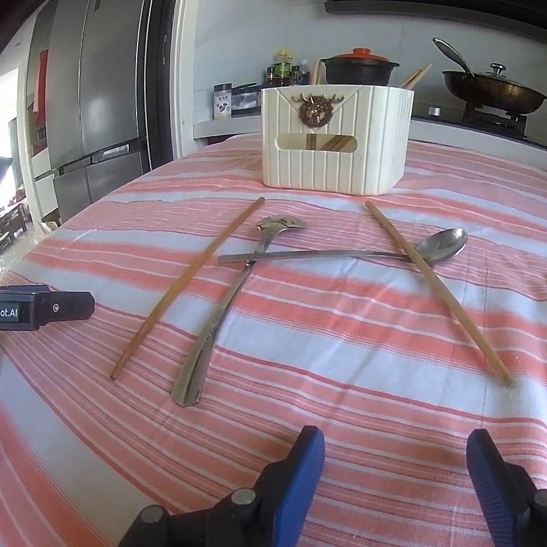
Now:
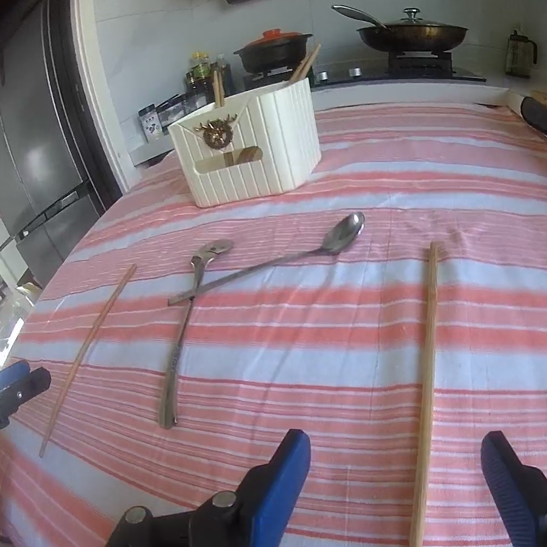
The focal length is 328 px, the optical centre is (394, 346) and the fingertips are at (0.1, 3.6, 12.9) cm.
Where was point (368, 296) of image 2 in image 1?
[469, 316]
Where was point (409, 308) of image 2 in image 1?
[517, 338]
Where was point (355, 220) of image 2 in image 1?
[458, 234]
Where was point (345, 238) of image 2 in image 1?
[446, 249]
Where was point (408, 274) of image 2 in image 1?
[512, 304]
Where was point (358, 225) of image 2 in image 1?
[462, 240]
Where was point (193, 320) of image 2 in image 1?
[247, 288]
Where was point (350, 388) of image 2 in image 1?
[454, 411]
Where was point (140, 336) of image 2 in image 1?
[174, 289]
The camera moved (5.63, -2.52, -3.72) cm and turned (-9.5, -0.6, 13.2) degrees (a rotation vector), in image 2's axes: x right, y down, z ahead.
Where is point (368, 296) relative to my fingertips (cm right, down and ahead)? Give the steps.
Same point in image 1: (469, 316)
Lens distortion: small
Without the rotation = (469, 316) rotated by (9.5, 0.6, -13.2) degrees = (460, 243)
Shift in x = 460 - 368 = 92 px
Pixels from centre = 460 - 394 = 66 px
Depth = (focal length * move right - pixels from centre * move ahead) / shift = (328 * 5.63 - 66 * (-3.72)) / 92 = (1846.64 - (-245.52)) / 92 = 2092.16 / 92 = 22.7 cm
Right of the camera = (x - centre x) * depth / focal length = (368 - 394) * 22.7 / 328 = -1.8 cm
Down from the camera = (y - centre y) * depth / focal length = (296 - 346) * 22.7 / 328 = -3.5 cm
From the fingertips = (right, down, depth) - fingertips = (-1.8, -3.5, 22.7) - (0.1, 3.6, 12.9) = (-1.9, -7.1, 9.8) cm
Between the fingers? no
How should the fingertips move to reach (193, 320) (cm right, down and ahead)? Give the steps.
Same point in image 1: (247, 288)
Lens distortion: large, but it mostly cancels out here
Without the rotation = (247, 288) rotated by (9.5, 0.6, -13.2) degrees = (230, 267)
Shift in y = 267 - 320 = -53 px
Pixels from centre = 267 - 346 = -79 px
Depth = (focal length * move down - pixels from centre * move ahead) / shift = (328 * (-2.52) - (-79) * (-3.72)) / (-53) = (-826.56 - 293.88) / (-53) = -1120.44 / (-53) = 21.1 cm
Right of the camera ≈ -15.0 cm
Down from the camera ≈ -2.0 cm
From the fingertips = (right, down, depth) - fingertips = (-15.0, -2.0, 21.1) - (0.1, 3.6, 12.9) = (-15.1, -5.6, 8.2) cm
Between the fingers? no
